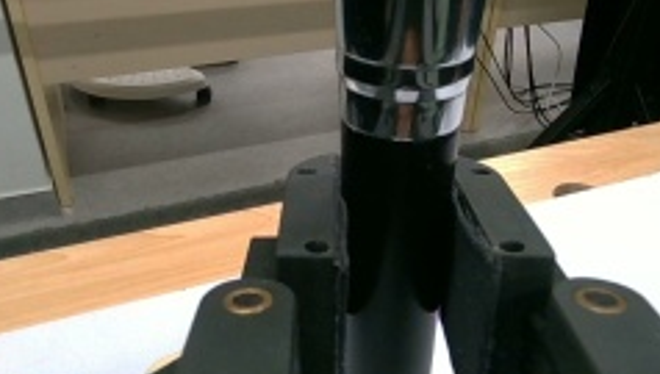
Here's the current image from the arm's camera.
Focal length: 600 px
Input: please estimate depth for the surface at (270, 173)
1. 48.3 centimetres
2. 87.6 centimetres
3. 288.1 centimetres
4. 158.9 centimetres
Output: 4.
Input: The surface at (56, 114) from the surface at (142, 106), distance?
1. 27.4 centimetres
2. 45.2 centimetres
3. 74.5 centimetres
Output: 2.
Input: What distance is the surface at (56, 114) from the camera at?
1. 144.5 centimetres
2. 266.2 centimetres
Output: 1.
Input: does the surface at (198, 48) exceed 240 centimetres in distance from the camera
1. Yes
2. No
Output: 2.
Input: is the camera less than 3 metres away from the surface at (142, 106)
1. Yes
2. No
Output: 1.
